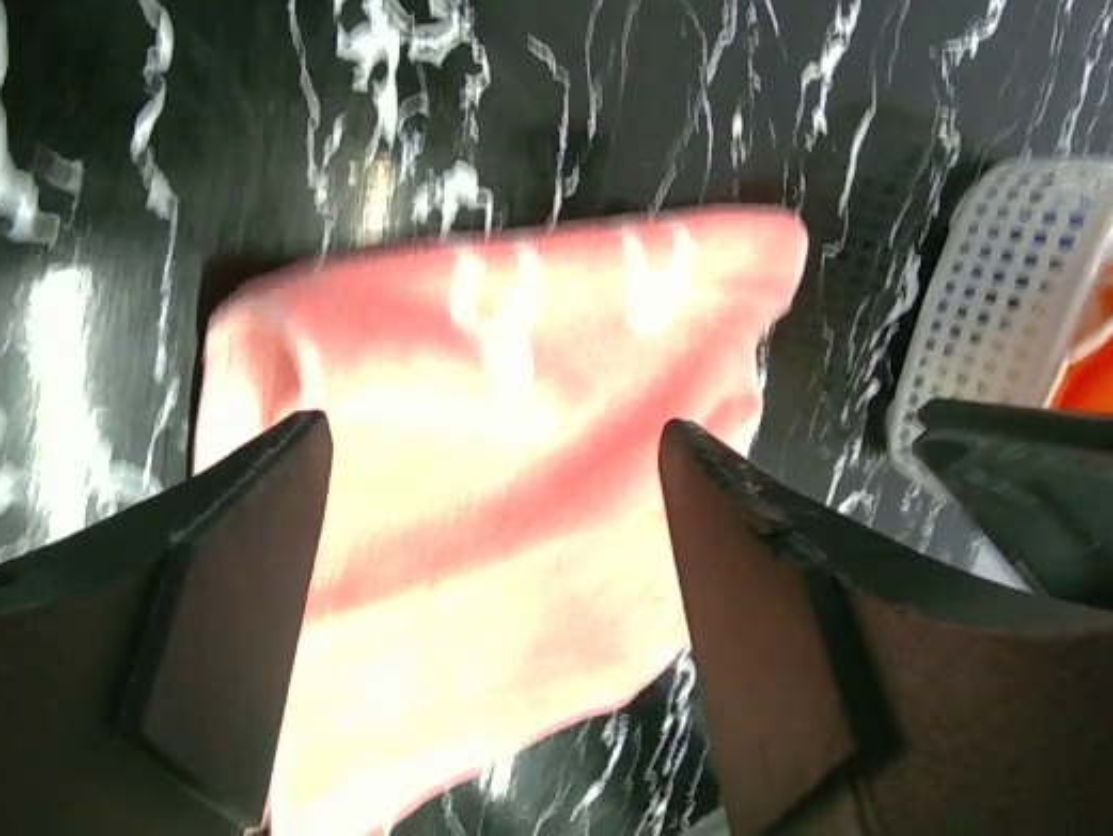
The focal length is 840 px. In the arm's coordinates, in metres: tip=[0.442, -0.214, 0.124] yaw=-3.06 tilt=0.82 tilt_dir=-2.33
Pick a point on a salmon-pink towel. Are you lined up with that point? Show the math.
Salmon-pink towel: pixel (498, 381)
Spot straight below the gripper: (277, 304)
Gap right in the image ≈ 0.075 m
Gap up in the image ≈ -0.042 m
Image right, in the arm's axes = (cos(yaw), sin(yaw)) = (cos(-3.06), sin(-3.06)) = (-0.997, -0.082)
Image up, in the arm's axes = (-sin(yaw), cos(yaw)) = (0.082, -0.997)
Move = gap right × image right + gap up × image up = 0.075 × (-0.997, -0.082) + (-0.042) × (0.082, -0.997) = (-0.078, 0.036) m
New position = tip + move = (0.442, -0.214) + (-0.078, 0.036) = (0.364, -0.178) m
Length of the move = √((-0.078)² + 0.036²) = 0.086 m
Lined up (within 0.02 m)? 0.086 ≥ 0.02, so no
